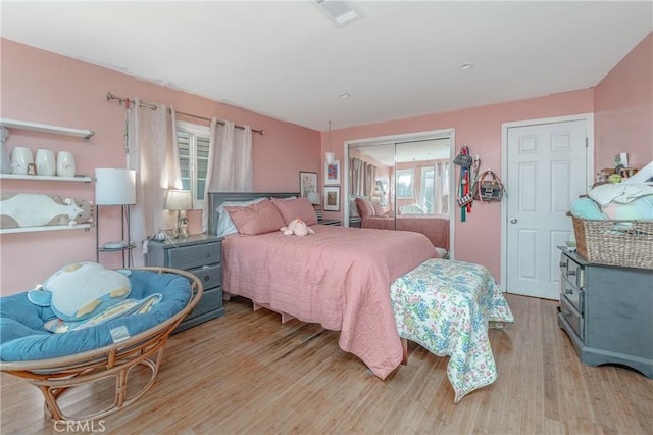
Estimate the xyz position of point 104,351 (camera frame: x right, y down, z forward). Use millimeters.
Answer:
(-1033, 625, 1357)

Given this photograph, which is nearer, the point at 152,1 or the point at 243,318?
the point at 152,1

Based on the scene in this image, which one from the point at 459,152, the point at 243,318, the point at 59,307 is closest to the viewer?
the point at 59,307

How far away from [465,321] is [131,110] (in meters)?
3.37

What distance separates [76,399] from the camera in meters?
1.73

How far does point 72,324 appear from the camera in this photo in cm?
182

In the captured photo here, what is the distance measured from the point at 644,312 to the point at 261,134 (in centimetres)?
417

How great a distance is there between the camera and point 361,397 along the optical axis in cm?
177

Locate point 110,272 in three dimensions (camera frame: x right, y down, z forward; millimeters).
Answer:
(-1592, 403, 2150)

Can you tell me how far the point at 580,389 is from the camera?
1.81 m

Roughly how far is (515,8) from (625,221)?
151cm

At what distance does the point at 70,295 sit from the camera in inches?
74.2

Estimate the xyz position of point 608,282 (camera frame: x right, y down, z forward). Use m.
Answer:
(1.93, 0.44, 1.99)

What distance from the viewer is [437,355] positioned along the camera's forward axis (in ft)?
7.12

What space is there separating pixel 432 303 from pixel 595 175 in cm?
267

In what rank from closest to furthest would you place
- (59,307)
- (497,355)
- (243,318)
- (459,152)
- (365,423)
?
(365,423) → (59,307) → (497,355) → (243,318) → (459,152)

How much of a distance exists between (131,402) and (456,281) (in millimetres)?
2222

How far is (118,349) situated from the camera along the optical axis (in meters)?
1.49

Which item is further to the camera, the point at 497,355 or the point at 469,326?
the point at 497,355

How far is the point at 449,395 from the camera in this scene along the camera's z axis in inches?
70.1

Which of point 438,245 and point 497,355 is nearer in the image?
point 497,355

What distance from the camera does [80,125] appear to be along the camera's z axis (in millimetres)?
2521

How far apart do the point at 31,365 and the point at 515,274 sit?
4.34 m
